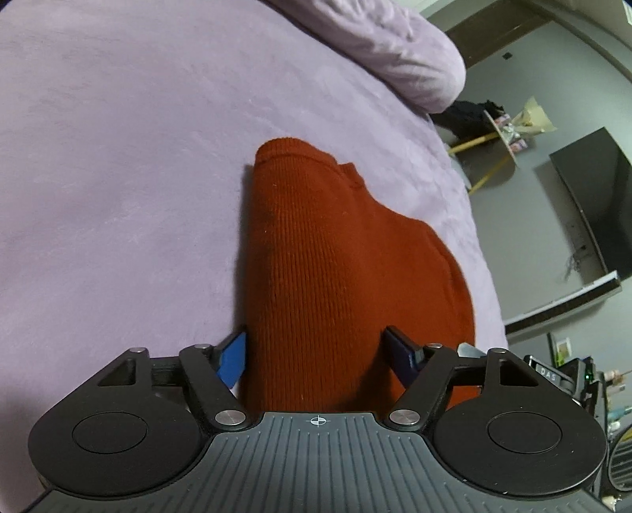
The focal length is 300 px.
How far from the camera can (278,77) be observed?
280 mm

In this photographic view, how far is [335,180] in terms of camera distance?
0.181m

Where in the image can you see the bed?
[119, 178]

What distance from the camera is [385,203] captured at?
311mm

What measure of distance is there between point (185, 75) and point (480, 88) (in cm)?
279.3

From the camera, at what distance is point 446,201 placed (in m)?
0.465

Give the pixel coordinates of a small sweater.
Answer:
[336, 276]

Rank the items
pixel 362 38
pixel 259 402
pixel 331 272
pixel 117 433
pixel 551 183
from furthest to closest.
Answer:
1. pixel 551 183
2. pixel 362 38
3. pixel 331 272
4. pixel 259 402
5. pixel 117 433

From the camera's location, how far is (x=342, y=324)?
0.127 metres

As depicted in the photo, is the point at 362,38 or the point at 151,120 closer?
the point at 151,120

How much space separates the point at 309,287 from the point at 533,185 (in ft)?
6.814

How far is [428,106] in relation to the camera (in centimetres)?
63.8

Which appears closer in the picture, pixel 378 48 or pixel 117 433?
pixel 117 433

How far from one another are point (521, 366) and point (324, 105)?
0.335 metres

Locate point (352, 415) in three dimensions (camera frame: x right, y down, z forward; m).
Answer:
(0.009, 0.037, 0.063)

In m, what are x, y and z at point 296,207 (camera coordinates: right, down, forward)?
(-0.010, -0.028, 0.149)

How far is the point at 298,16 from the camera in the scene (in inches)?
16.21

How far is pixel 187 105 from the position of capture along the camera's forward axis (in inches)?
7.13

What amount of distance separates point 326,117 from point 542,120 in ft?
6.437
